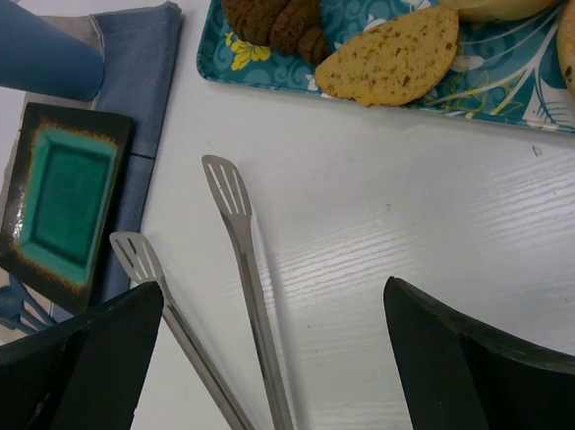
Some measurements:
Moving the blue flowered tray located at (503,79) away from the photo's centre by pushing: which side is the pusher on, right or left?
left
Which side should I shove the blue flowered tray located at (503,79) from, left or right, so it slides out of the frame across the more distant side edge?
right
